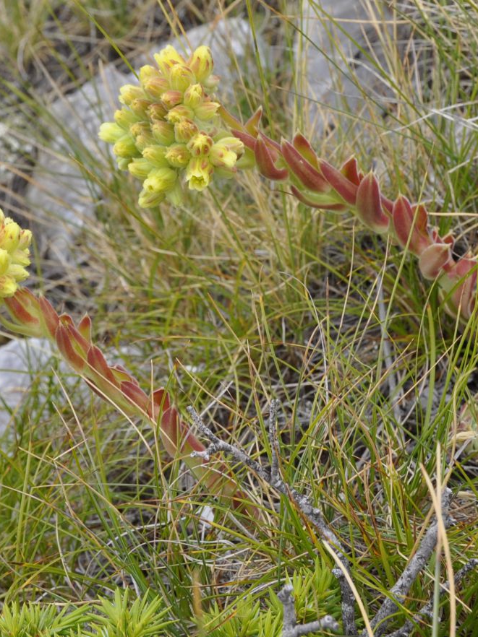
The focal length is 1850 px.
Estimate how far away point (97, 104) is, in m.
1.01
